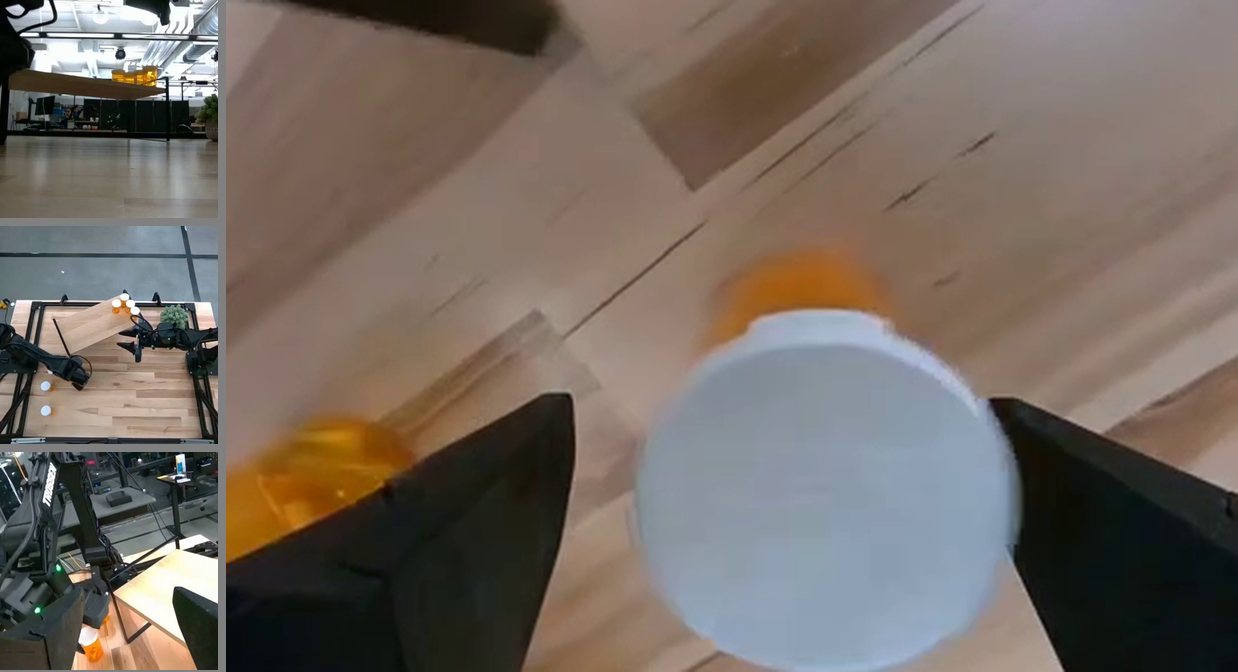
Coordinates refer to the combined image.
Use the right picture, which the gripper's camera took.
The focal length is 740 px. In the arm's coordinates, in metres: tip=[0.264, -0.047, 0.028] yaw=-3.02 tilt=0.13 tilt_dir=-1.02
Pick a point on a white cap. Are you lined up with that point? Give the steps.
White cap: pixel (819, 486)
Going straight down, the gripper lands at: (793, 434)
Gap right in the picture ≈ 0.002 m
Gap up in the picture ≈ 0.001 m
Picture right, in the arm's axes = (cos(yaw), sin(yaw)) = (cos(-3.02), sin(-3.02)) = (-0.993, -0.121)
Picture up, in the arm's axes = (-sin(yaw), cos(yaw)) = (0.121, -0.993)
Move = gap right * picture right + gap up * picture up = 0.002 * (-0.993, -0.121) + 0.001 * (0.121, -0.993) = (-0.002, -0.001) m
Target = tip + move = (0.264, -0.047) + (-0.002, -0.001) = (0.262, -0.048) m
Length of the move = sqrt((-0.002)^2 + (-0.001)^2) = 0.002 m
Lined up (within 0.02 m)? 0.002 < 0.02, so yes
